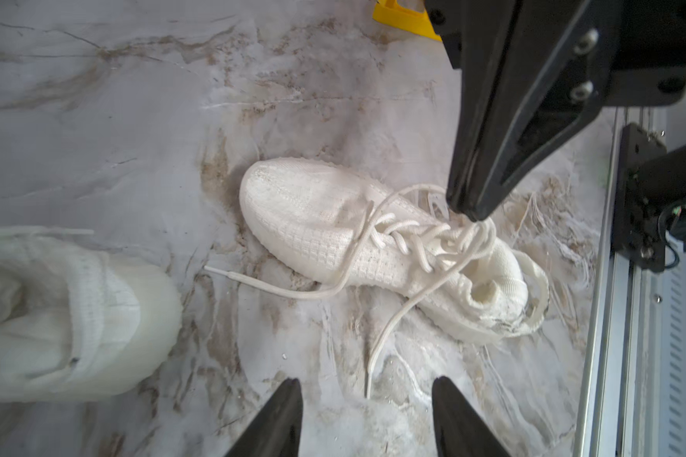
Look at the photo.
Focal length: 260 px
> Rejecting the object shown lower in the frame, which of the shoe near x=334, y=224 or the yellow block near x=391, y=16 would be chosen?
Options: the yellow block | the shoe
the yellow block
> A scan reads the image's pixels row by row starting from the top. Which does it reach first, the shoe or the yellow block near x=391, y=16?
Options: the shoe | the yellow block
the yellow block
